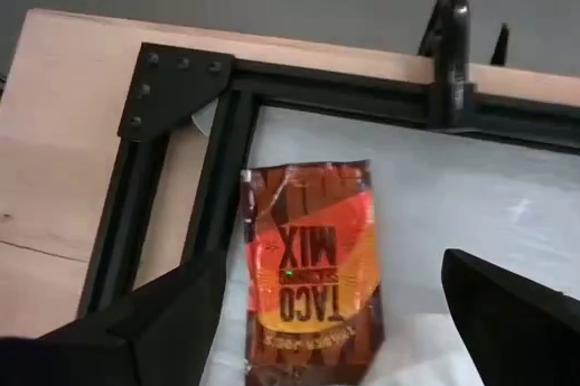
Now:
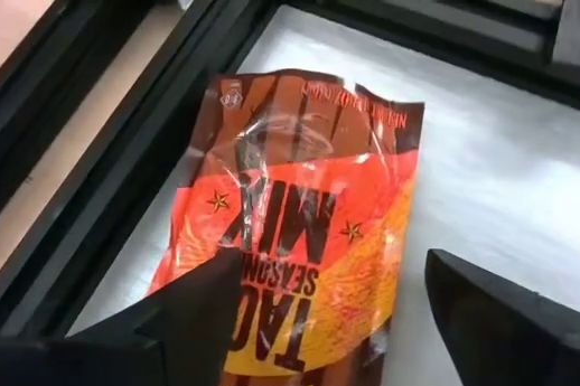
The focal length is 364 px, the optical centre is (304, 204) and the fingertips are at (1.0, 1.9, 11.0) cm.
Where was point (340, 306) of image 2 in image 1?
[353, 284]
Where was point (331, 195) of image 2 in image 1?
[332, 227]
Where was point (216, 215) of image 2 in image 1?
[273, 254]
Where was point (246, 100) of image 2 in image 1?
[268, 183]
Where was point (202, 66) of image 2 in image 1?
[235, 169]
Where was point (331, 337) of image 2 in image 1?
[353, 300]
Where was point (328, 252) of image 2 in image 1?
[339, 257]
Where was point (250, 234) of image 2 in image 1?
[294, 259]
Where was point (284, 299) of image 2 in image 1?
[324, 288]
